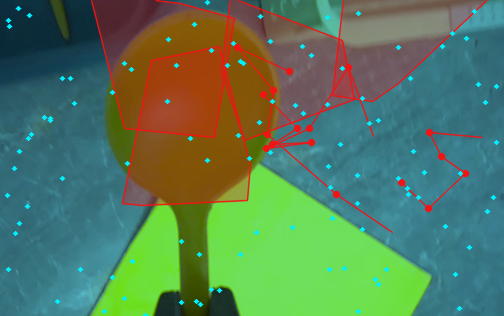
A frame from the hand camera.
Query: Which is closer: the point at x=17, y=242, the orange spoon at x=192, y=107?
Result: The orange spoon at x=192, y=107.
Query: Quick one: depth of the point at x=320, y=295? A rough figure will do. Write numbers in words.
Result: Twenty-seven centimetres.
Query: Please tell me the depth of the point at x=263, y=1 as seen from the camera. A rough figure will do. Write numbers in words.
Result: Twenty-two centimetres.
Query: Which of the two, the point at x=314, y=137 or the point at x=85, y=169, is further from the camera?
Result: The point at x=314, y=137.
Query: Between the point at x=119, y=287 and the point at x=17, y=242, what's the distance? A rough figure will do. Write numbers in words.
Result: Seven centimetres.
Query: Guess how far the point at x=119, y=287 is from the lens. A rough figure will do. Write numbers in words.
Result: Twenty-two centimetres.
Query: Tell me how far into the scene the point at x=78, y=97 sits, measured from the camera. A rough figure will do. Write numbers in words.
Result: Twenty centimetres.
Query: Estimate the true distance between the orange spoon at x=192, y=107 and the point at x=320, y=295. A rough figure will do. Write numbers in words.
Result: Twenty-two centimetres.
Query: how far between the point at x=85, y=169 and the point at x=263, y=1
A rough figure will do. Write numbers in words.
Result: Fifteen centimetres.
